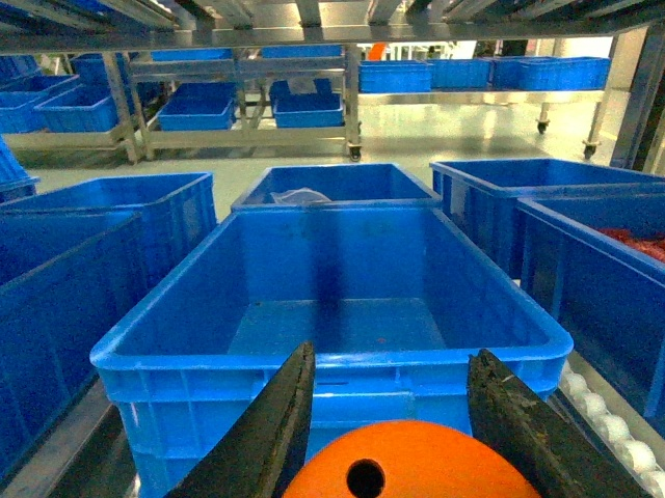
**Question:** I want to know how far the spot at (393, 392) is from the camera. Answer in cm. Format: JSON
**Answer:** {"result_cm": 26.7}

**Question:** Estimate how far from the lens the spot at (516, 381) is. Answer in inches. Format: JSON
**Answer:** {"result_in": 3.3}

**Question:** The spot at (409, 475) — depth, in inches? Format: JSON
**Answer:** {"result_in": 2.5}

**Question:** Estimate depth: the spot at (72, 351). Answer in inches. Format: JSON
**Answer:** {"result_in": 19.9}

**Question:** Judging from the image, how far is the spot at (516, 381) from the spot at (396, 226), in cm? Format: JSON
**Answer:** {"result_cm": 60.2}

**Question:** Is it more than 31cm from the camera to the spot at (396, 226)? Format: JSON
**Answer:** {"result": true}

